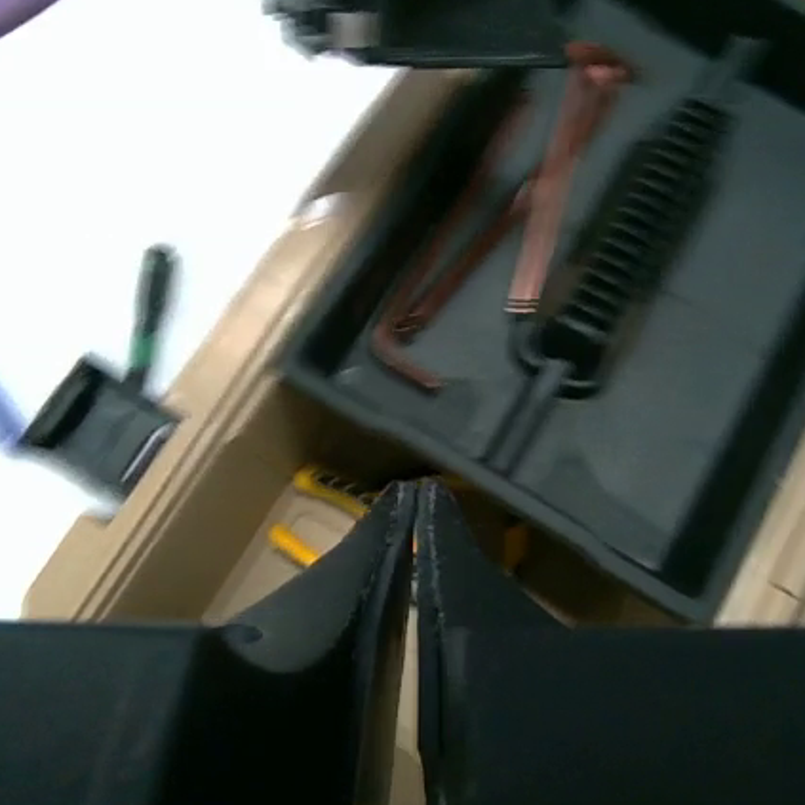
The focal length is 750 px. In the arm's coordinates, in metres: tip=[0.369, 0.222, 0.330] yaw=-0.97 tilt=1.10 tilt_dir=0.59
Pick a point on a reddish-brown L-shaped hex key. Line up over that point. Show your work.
Reddish-brown L-shaped hex key: at (596, 71)
Spot straight below the gripper: (419, 553)
Offset right in the picture ≈ 0.085 m
Offset up in the picture ≈ 0.235 m
Picture right, in the arm's axes = (cos(yaw), sin(yaw)) = (cos(-0.97), sin(-0.97)) = (0.565, -0.825)
Picture up, in the arm's axes = (-sin(yaw), cos(yaw)) = (0.825, 0.565)
Move = offset right × picture right + offset up × picture up = 0.085 × (0.565, -0.825) + 0.235 × (0.825, 0.565) = (0.242, 0.063) m
Target = tip + move = (0.369, 0.222) + (0.242, 0.063) = (0.611, 0.285) m
Distance to move = √(0.242² + 0.063²) = 0.250 m
Lined up before the move (within 0.02 m)? 0.250 ≥ 0.02, so no
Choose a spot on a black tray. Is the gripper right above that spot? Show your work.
Black tray: at (651, 472)
Spot straight below the gripper: (419, 553)
Offset right in the picture ≈ 0.107 m
Offset up in the picture ≈ 0.034 m
Picture right, in the arm's axes = (cos(yaw), sin(yaw)) = (cos(-0.97), sin(-0.97)) = (0.565, -0.825)
Picture up, in the arm's axes = (-sin(yaw), cos(yaw)) = (0.825, 0.565)
Move = offset right × picture right + offset up × picture up = 0.107 × (0.565, -0.825) + 0.034 × (0.825, 0.565) = (0.089, -0.069) m
Target = tip + move = (0.369, 0.222) + (0.089, -0.069) = (0.458, 0.153) m
Distance to move = √(0.089² + (-0.069)²) = 0.113 m
Lined up (within 0.02 m)? 0.113 ≥ 0.02, so no
